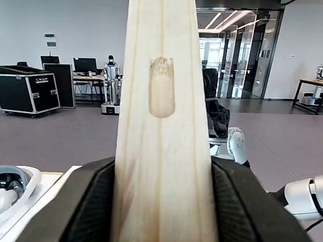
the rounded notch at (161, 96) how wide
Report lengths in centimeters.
Roughly 1.2 cm.
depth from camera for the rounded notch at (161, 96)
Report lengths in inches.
Roughly 3.5 in.
